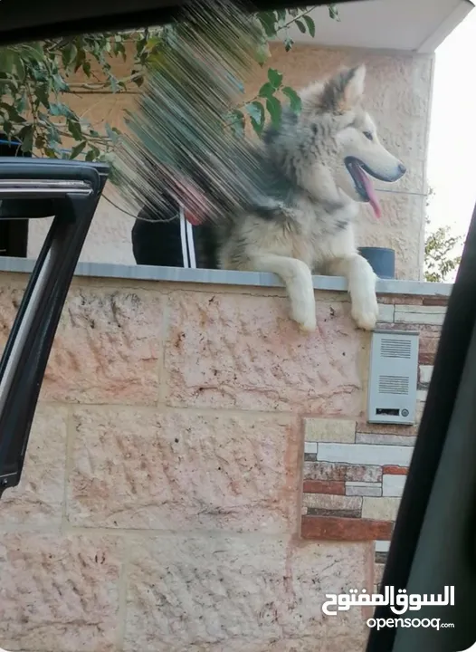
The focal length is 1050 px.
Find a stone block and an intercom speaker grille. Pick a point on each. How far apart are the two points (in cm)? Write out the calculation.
Stone block: pixel (185, 471), depth ≈ 236.5 cm
Intercom speaker grille: pixel (393, 377), depth ≈ 232.4 cm
Offset in the image plane ≈ 50.8 cm
Depth offset = 236.5 - 232.4 = 4.1 cm
Distance = √(offset in the image plane² + depth offset²) = √(50.8² + 4.1²) = 51.0 cm
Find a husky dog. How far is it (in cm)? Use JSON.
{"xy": [316, 199], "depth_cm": 260.5}
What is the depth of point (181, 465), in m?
2.364
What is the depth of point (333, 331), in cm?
237.0
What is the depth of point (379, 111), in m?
2.492
